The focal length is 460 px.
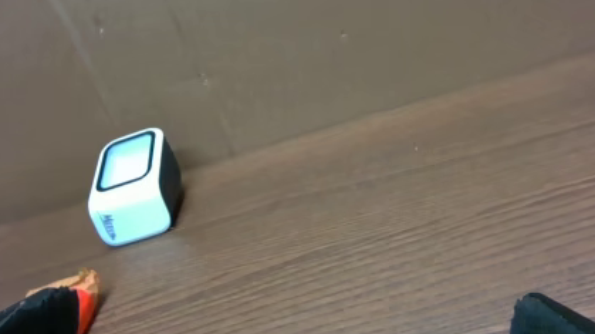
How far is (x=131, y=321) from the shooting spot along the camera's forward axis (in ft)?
1.37

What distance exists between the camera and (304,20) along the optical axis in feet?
1.89

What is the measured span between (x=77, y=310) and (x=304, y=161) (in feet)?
1.59

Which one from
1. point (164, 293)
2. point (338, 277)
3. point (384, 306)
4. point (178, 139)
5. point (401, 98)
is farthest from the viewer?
point (178, 139)

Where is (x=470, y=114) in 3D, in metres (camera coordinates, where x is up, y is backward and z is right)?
(0.063, -0.545, 0.206)

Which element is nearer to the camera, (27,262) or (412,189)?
(412,189)

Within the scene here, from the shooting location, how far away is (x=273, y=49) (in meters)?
0.59

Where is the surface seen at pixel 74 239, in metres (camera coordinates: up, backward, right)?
(-0.094, -0.602, -0.291)

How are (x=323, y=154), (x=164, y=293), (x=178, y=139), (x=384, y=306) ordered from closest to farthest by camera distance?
(x=384, y=306), (x=164, y=293), (x=323, y=154), (x=178, y=139)

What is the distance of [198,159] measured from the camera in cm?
67.6

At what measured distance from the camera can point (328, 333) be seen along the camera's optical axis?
13.13 inches

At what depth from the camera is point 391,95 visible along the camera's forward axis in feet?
2.02

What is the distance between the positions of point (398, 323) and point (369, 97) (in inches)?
14.21

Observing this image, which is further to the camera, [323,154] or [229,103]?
[229,103]

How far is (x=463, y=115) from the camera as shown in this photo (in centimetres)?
54.8

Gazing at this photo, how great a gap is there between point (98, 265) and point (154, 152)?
0.14 meters

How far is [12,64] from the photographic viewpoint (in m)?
0.62

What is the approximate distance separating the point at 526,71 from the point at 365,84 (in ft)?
0.68

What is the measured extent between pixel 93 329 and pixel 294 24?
16.00 inches

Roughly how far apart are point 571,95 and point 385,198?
24.7 centimetres

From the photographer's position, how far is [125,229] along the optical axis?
530 mm

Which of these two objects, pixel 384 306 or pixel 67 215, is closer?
pixel 384 306

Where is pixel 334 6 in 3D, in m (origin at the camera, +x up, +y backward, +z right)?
(0.200, -0.565, 0.046)
